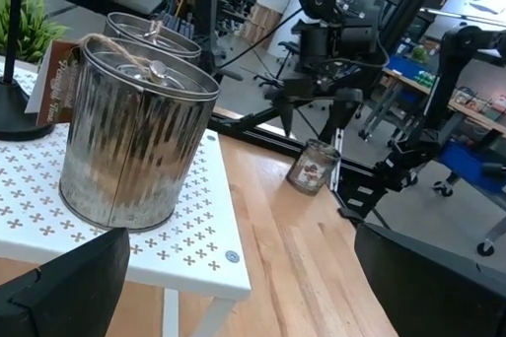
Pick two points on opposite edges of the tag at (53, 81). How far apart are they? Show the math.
True size ≈ 4.8 cm
Edges: (46, 125), (60, 42)
Apparent size = sqrt((60 - 46)^2 + (125 - 42)^2) = 84 px
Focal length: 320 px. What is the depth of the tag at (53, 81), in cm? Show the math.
Distance from the camera = focal length * true size / apparent size = 320 * 4.8 / 84 = 18.3 cm
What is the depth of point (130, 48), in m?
0.195
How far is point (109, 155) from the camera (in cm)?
16.2
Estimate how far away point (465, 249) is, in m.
2.749
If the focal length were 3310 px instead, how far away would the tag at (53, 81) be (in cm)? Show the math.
Distance from the camera = focal length * true size / apparent size = 3310 * 4.8 / 84 = 189.1 cm
